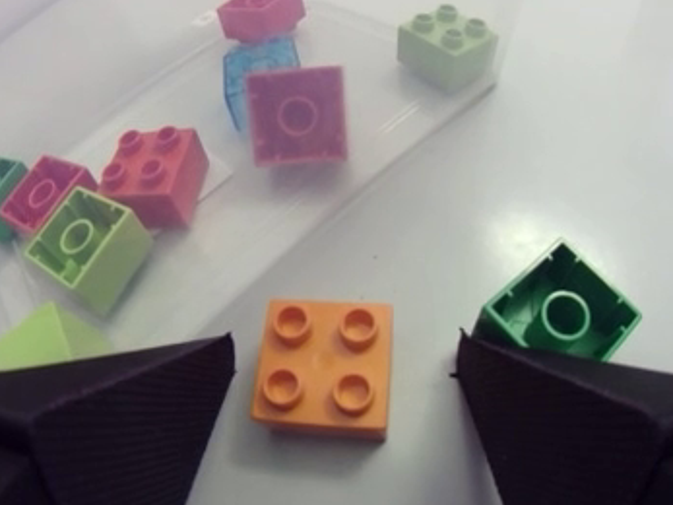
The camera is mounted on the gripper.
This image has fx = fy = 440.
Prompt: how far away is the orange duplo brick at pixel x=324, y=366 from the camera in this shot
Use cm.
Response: Approximately 9.9 centimeters

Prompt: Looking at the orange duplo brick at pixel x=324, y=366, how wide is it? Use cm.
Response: Approximately 3.1 centimeters

